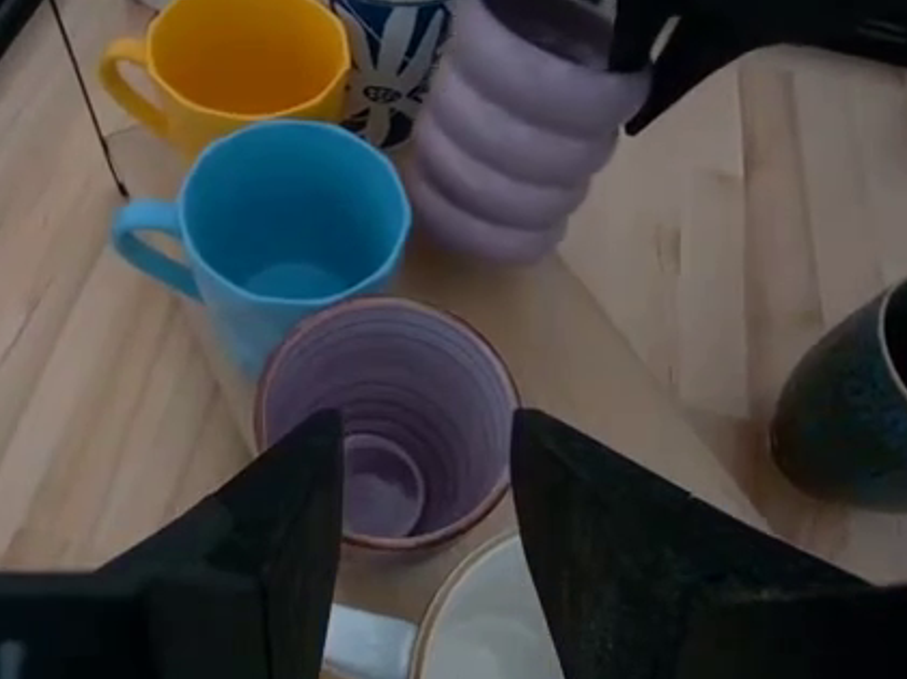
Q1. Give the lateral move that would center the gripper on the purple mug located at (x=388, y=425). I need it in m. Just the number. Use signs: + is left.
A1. 0.005

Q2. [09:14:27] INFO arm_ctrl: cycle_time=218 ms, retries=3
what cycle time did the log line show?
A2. 218 ms

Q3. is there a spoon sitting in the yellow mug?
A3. no, it looks empty

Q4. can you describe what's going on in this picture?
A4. a bunch of colourful mugs and cups are grouped on a light wooden surface, with a dark one off to the right. black gripper fingers reach in from the bottom around a purple cup, and another black gripper at the top is at the rim of a ridged lilac cup.

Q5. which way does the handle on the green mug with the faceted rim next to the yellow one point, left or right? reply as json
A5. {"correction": "the faceted mug next to the yellow one is blue, not green", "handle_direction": "left"}

